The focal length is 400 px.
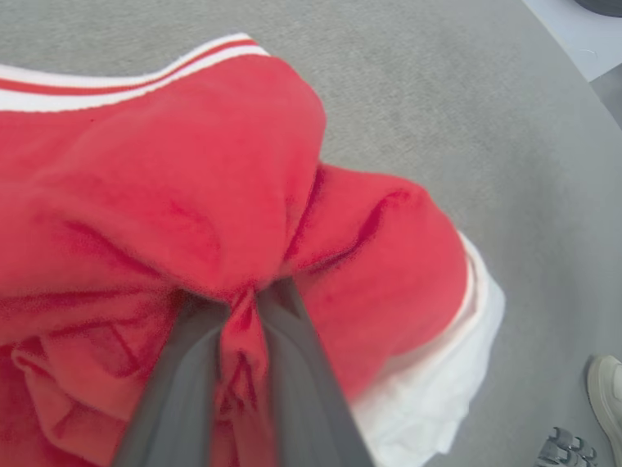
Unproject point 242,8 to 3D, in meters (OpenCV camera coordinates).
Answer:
(-0.050, -0.164, 0.282)

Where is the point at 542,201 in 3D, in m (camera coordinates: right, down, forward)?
(0.199, -0.028, 0.371)

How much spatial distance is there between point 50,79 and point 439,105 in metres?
0.287

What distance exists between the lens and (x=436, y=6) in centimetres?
41.6

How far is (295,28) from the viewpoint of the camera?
29.8 cm

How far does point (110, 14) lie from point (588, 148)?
0.474 metres

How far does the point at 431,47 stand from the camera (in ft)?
1.227

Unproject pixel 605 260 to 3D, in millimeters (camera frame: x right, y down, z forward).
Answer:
(267, 25, 394)

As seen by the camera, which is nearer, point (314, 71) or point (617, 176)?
point (314, 71)

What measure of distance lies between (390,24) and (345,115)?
0.136 metres

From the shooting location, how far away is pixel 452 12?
0.425 metres

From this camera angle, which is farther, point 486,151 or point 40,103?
point 486,151

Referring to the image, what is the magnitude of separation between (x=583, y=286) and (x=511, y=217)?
9.7 cm

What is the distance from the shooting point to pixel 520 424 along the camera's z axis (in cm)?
27.7

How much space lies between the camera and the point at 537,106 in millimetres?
430

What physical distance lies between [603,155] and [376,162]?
0.328 meters

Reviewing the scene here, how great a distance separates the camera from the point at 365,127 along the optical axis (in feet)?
0.947

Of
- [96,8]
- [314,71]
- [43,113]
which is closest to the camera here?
[43,113]

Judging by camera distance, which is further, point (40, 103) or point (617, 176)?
point (617, 176)

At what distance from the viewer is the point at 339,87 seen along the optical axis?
29.3 cm

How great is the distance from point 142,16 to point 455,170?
247 mm

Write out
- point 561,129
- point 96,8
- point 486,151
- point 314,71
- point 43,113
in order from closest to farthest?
point 43,113 → point 96,8 → point 314,71 → point 486,151 → point 561,129

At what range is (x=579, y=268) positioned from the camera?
14.58 inches
